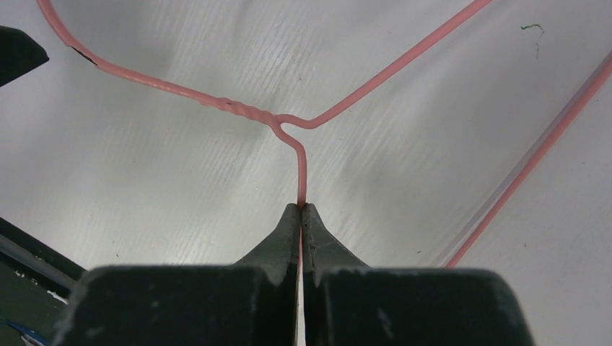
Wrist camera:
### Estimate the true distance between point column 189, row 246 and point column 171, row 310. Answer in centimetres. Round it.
22 cm.

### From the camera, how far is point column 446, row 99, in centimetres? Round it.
17 cm.

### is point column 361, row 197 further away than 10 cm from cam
Yes.

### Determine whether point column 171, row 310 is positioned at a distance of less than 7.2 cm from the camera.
Yes.

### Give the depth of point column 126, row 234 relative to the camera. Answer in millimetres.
242 mm.

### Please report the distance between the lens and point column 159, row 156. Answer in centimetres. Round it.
22 cm.

